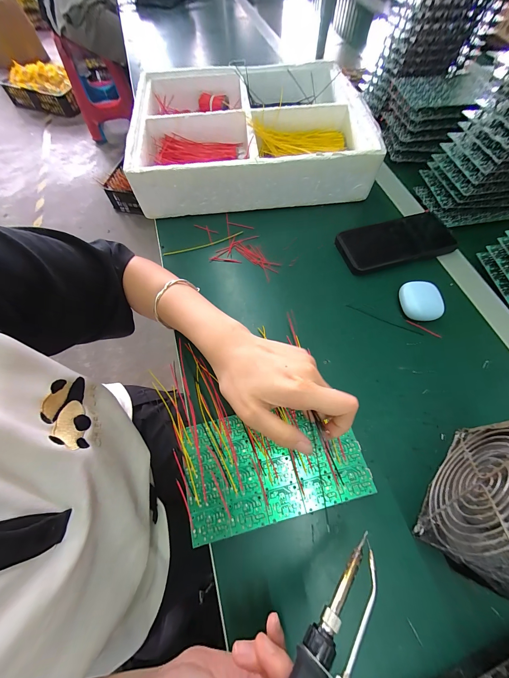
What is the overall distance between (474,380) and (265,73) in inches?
27.42

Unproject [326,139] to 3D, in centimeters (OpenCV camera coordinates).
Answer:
(13.0, -36.0, 46.2)

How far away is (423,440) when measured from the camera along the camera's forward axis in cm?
27.4

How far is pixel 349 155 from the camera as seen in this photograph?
370mm

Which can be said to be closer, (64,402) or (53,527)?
(53,527)

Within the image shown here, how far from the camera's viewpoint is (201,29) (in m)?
1.02

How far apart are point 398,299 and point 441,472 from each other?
0.21 meters

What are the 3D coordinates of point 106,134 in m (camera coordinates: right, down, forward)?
(-1.217, -1.678, 2.101)

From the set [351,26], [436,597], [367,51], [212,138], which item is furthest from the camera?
[367,51]

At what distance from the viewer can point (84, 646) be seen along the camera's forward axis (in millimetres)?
213

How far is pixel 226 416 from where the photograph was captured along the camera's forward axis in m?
0.28

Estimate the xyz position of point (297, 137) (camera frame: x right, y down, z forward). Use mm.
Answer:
(75, -356, 451)

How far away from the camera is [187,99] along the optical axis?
0.55 metres

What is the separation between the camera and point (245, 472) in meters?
0.25

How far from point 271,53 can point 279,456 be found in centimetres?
131.9

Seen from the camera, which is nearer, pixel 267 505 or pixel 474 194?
pixel 267 505

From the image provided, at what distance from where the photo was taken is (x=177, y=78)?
0.51 metres

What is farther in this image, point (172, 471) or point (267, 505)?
point (172, 471)

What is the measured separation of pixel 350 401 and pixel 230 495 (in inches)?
5.81

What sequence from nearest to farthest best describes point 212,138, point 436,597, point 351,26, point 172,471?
point 436,597 < point 172,471 < point 212,138 < point 351,26

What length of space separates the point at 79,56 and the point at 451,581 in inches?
117.06

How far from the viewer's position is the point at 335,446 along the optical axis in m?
0.26

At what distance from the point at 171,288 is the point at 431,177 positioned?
1.563 ft
